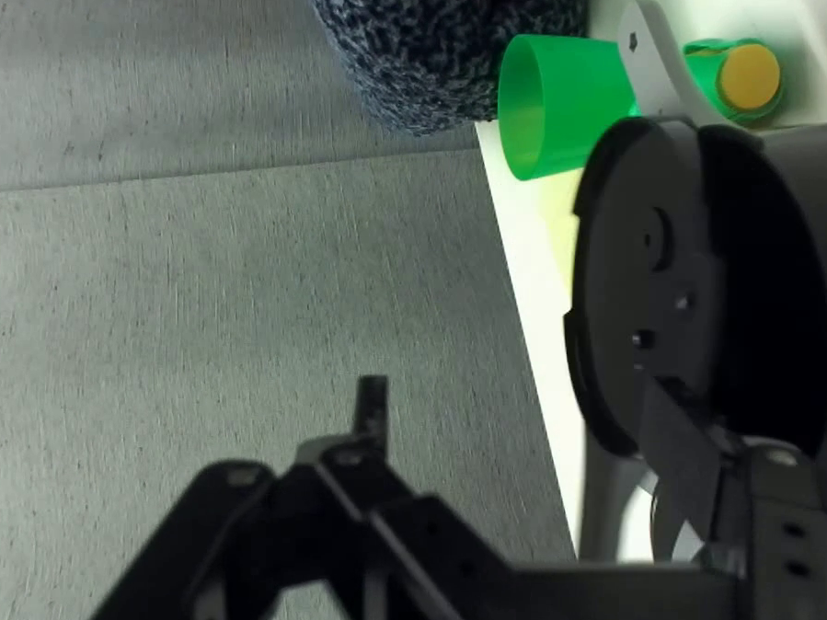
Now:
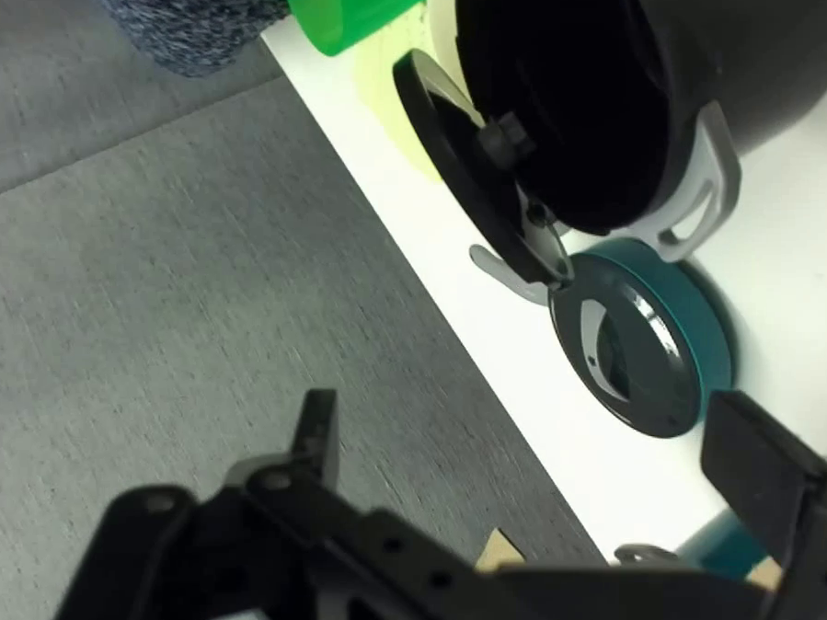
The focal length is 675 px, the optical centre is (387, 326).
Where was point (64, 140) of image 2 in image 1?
[270, 145]
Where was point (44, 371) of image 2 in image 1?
[175, 341]
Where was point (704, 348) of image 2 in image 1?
out of view
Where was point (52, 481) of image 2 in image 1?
[143, 441]
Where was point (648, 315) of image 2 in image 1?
hidden
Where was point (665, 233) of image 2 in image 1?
hidden
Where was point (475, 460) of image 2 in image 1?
hidden
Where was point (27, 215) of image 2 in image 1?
[214, 200]
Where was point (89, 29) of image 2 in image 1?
[328, 55]
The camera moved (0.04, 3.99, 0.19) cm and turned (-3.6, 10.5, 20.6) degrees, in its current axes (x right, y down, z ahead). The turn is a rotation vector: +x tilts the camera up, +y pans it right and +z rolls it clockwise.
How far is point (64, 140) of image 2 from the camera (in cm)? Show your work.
In image 1: (270, 145)
Lens distortion: small
Without the rotation = (270, 145) rotated by (3.6, -10.5, -20.6) degrees = (66, 168)
Disparity in y = 168 - 140 = 28 px
Pixels from centre = 168 - 326 = -158 px
Depth = (focal length · move down - pixels from centre · move ahead) / disparity = (675 · 3.99 - (-158) · 0.19) / 28 = (2693.25 - (-30.02)) / 28 = 2723.27 / 28 = 97.3 cm
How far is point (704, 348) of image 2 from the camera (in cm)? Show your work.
In image 1: out of view, so can't triangulate
Depth ≈ 32.5 cm
